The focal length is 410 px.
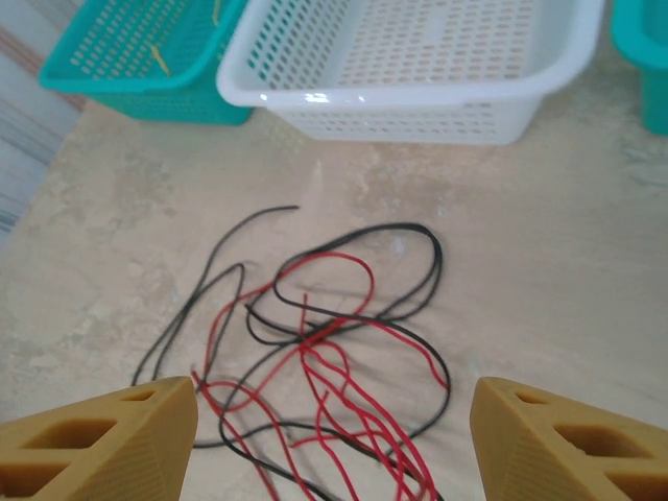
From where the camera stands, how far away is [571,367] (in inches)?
10.02

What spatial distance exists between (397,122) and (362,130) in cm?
4.3

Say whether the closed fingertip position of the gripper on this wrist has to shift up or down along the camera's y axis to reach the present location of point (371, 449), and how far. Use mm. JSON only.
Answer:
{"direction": "down", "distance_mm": 103}

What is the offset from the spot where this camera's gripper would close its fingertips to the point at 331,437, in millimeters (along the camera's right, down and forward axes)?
(-1, 101, 198)

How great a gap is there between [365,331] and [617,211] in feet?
0.64

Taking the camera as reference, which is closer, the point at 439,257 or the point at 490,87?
the point at 490,87

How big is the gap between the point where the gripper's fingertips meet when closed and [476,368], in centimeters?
21.0

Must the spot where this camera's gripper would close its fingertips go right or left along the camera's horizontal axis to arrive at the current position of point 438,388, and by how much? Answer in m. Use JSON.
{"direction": "right", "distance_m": 0.072}

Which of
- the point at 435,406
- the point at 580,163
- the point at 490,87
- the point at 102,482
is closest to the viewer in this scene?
the point at 102,482

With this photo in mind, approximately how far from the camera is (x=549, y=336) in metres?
0.27

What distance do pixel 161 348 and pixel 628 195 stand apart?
399 mm

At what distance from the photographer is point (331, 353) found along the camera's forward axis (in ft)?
1.04

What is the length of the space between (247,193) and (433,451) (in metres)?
0.28

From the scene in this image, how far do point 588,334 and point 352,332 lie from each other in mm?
158

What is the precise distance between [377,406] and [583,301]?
15.4 cm

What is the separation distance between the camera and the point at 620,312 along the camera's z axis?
0.840 feet

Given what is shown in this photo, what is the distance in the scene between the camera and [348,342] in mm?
316

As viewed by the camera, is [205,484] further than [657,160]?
Yes

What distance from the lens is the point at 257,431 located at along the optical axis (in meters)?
0.32

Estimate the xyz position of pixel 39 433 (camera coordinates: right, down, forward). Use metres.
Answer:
(-0.048, 0.031, 0.067)

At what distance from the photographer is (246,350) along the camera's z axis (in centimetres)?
34.6

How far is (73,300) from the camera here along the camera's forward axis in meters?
0.45

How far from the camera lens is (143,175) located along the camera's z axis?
492 mm

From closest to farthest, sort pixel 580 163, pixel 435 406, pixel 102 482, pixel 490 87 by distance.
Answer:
pixel 102 482
pixel 490 87
pixel 435 406
pixel 580 163

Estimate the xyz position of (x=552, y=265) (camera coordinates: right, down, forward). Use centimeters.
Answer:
(15.2, 1.2, 28.2)

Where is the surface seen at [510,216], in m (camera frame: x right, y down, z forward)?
(0.134, -0.023, 0.306)

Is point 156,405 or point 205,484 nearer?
point 156,405
